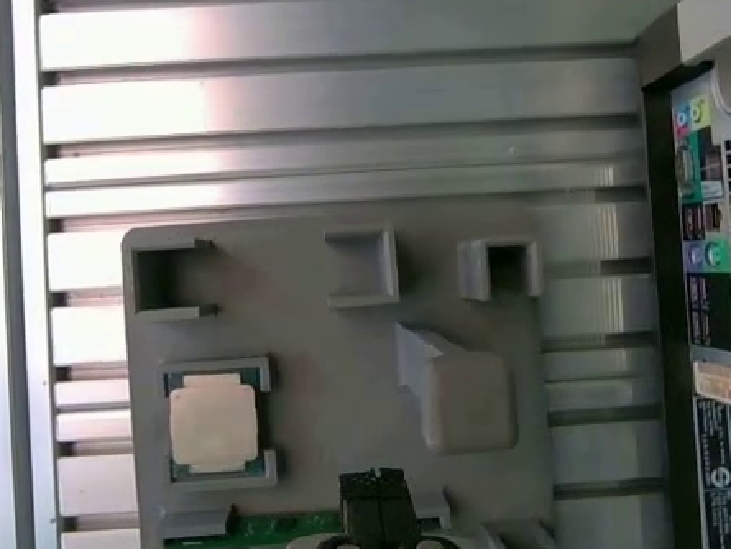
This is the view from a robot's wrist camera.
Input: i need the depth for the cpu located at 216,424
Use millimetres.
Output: Looks like 326 mm.
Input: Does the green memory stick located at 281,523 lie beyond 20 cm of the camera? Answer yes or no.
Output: Yes
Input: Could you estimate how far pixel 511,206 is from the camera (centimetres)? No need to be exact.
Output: Depth: 36 cm.
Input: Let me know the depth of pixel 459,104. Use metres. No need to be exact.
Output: Estimated at 0.35 m.
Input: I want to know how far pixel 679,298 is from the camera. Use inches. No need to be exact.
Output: The depth is 14 in.
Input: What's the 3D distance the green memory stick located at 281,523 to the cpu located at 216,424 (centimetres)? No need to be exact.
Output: About 6 cm.
